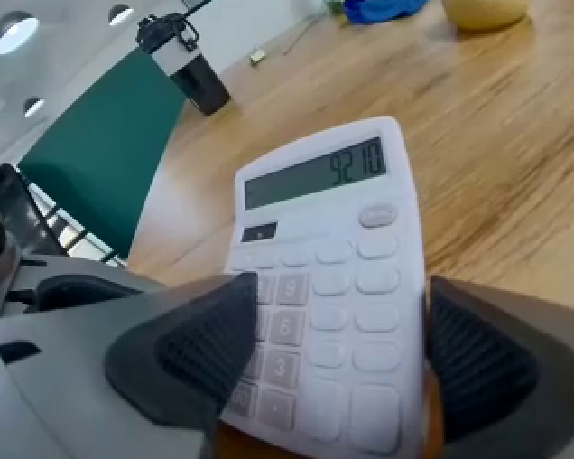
Operator: Not the pixel distance, the real one: how far is the point at <170, 215> from the point at <565, 187>? (Unit: centimeters) Leave out the unit.
Robot: 35.2
Operator: The point at <385, 2> closer than 20 cm to the lens? True or false?
Robot: False
Operator: At what distance from the camera does the point at <112, 246> appear? (Unit: centimeters) Leave out the unit.
Robot: 108.2
Operator: need distance the point at <112, 246> to the point at <502, 223>
(Unit: centimeters) Leave out the unit.
Robot: 126.8
Operator: Can you tell how far the point at <419, 385> is from the camera? (Unit: centimeters) Leave out the unit.
Robot: 8.2
